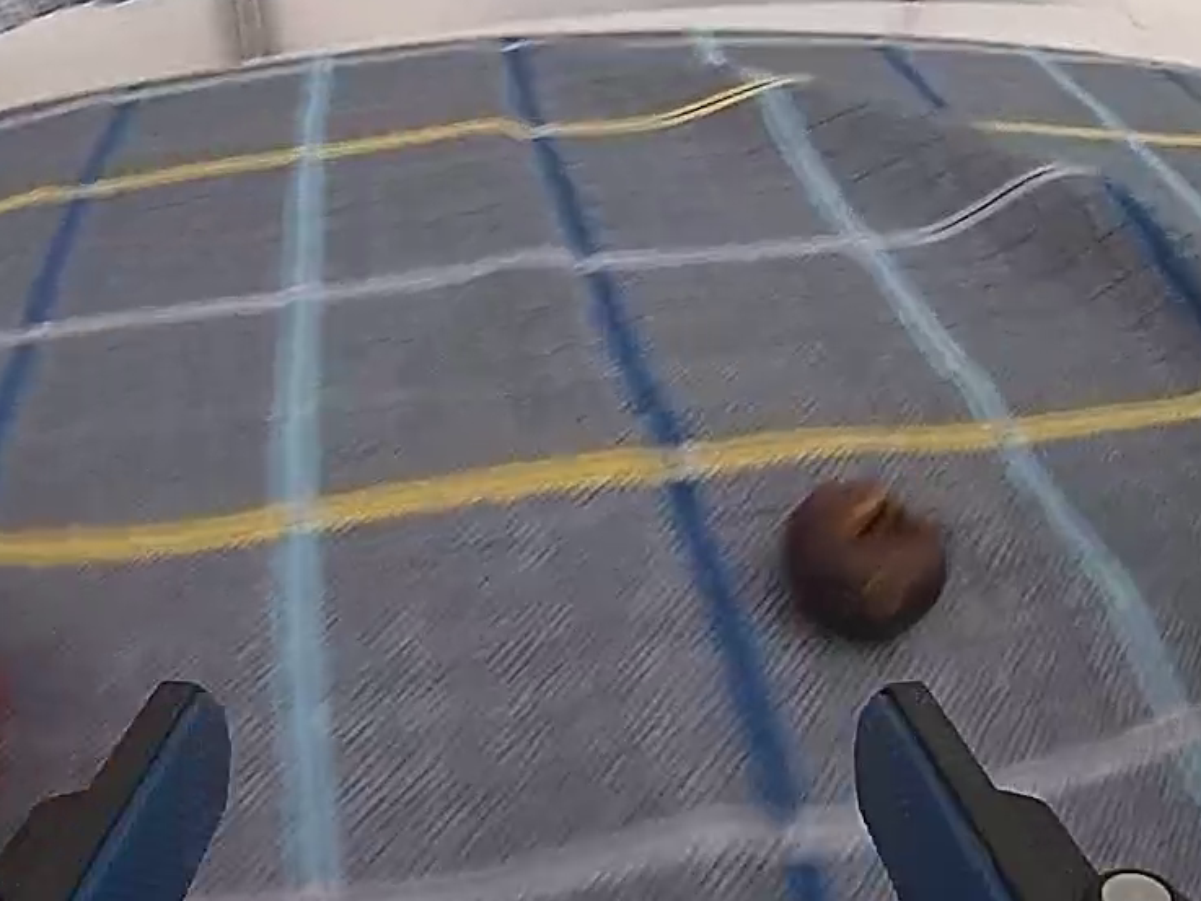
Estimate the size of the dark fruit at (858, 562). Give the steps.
Physical size ~ 3.5 cm
Endpoints: (813, 623), (903, 503)
Size in the image = sqrt((903 - 813)**2 + (623 - 503)**2) = 150 px
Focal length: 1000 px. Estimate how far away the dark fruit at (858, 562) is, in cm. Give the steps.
Distance = focal length * physical size / size in the image = 1000 * 3.5 / 150 = 23.3 cm
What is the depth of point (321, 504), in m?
0.266
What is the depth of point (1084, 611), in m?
0.229
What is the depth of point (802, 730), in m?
0.210
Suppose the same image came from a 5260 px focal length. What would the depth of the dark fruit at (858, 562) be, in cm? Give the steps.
Distance = focal length * physical size / size in the image = 5260 * 3.5 / 150 = 122.7 cm
